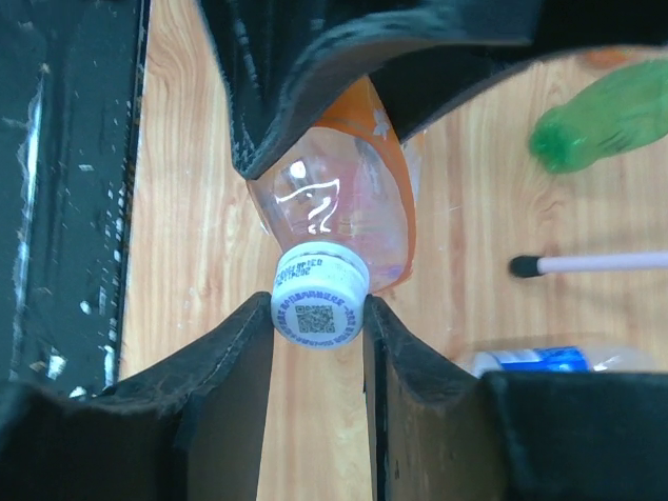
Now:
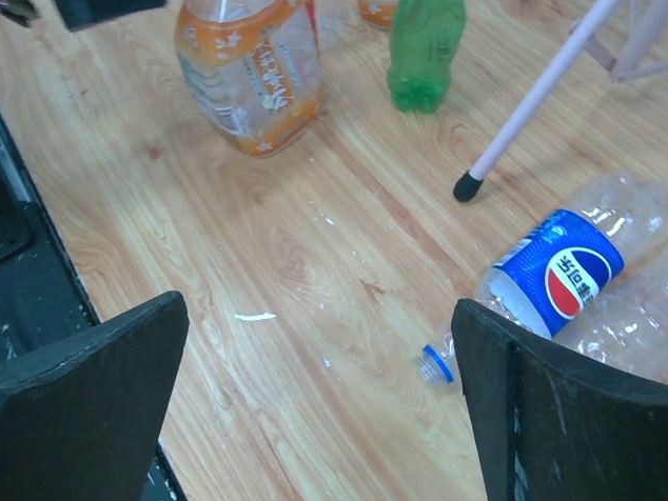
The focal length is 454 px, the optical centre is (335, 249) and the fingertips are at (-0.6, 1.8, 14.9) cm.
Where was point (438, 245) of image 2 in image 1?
[464, 294]
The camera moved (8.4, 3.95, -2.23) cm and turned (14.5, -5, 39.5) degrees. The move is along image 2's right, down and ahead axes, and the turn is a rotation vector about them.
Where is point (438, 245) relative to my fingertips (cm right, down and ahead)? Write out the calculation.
Match in image 1: (464, 294)
Lens distortion: small
Corrected for the turn = (464, 294) rotated by (-14.5, 5, -39.5) degrees = (549, 294)
Shift in x = 549 − 438 = 111 px
Pixels from centre = 549 − 335 = 214 px
Depth = (focal length × move right − pixels from centre × move ahead) ÷ shift = (454 × 8.4 − 214 × (-2.23)) ÷ 111 = (3813.6 − (-477.22)) ÷ 111 = 4290.82 ÷ 111 = 38.7 cm
Right of the camera = (x − centre x) × depth ÷ focal length = (438 − 335) × 38.7 ÷ 454 = 8.8 cm
Down from the camera = (y − centre y) × depth ÷ focal length = (245 − 249) × 38.7 ÷ 454 = -0.3 cm
From the fingertips = (right, down, depth) − fingertips = (8.8, -0.3, 38.7) − (-0.6, 1.8, 14.9) = (9.4, -2.1, 23.8) cm
Would closing now pinch that exact spot? no
